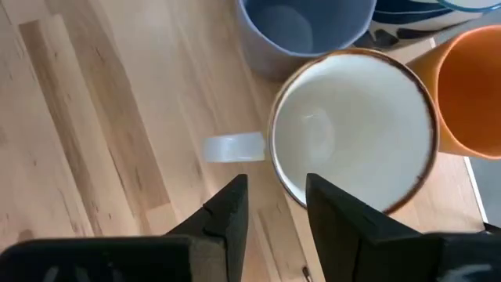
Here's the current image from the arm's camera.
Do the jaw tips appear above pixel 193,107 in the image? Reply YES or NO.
NO
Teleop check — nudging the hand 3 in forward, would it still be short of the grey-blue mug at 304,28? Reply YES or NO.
YES
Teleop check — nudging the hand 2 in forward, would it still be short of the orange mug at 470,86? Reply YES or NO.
YES
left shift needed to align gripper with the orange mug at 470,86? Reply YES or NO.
NO
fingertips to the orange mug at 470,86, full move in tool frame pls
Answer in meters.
0.169 right; 0.024 up; 0.118 forward
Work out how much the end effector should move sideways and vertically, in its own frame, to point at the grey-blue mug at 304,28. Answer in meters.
0.037 right; 0.072 up
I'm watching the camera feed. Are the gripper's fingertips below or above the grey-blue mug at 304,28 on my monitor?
below
